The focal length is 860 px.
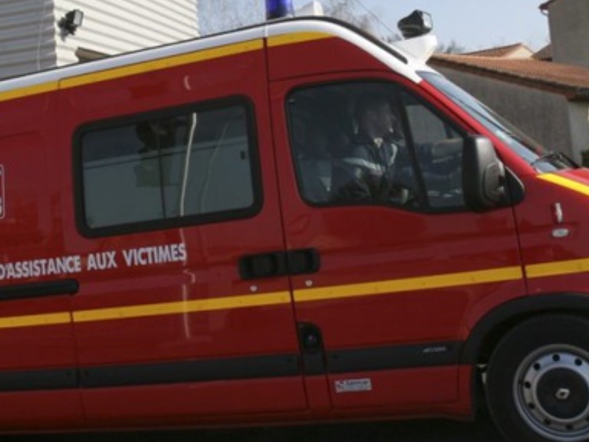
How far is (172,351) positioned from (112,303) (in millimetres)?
455

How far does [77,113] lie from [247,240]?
136cm

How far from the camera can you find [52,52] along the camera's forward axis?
10707 mm

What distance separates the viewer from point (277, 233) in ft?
15.4

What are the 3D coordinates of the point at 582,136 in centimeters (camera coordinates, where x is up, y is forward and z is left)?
(235, 2456, -801)

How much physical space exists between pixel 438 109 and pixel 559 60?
112ft

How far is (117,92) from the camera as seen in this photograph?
5.07m

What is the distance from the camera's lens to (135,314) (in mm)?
4936

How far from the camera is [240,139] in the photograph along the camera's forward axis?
4.80 meters

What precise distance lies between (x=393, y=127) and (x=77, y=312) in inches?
84.2

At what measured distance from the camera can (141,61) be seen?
16.5 feet

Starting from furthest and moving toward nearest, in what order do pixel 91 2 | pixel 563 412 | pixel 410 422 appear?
1. pixel 91 2
2. pixel 410 422
3. pixel 563 412

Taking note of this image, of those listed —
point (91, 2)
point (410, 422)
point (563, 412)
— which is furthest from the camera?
point (91, 2)

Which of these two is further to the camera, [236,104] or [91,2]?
[91,2]

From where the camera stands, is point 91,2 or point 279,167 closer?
point 279,167

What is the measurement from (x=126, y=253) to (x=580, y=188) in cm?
249

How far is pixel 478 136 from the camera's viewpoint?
4.40 meters

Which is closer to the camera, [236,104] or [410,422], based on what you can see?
[236,104]

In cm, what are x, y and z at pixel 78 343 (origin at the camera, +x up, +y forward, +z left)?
(-73, 507, 129)

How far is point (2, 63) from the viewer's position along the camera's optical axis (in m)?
11.0

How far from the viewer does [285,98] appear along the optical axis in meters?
4.75

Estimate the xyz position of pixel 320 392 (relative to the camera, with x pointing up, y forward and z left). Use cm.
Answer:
(-92, 468, -14)

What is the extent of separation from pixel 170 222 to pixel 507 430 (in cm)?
212
